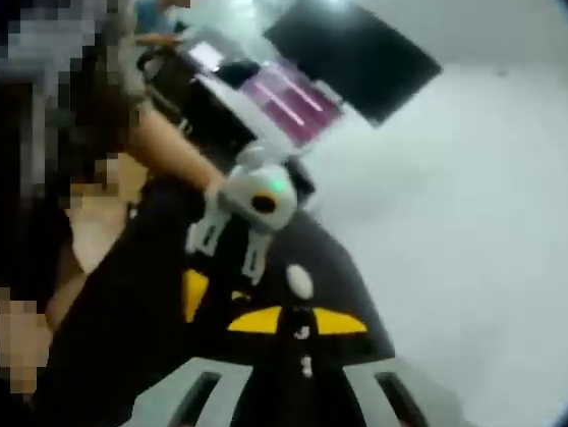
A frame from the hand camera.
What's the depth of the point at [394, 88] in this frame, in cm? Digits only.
53.9
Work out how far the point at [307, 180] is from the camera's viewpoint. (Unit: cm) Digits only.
145.1
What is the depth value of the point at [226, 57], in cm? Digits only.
187.8
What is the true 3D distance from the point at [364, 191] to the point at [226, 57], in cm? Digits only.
209.1
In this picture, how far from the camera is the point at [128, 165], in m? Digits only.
1.196
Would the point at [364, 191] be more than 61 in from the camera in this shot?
no
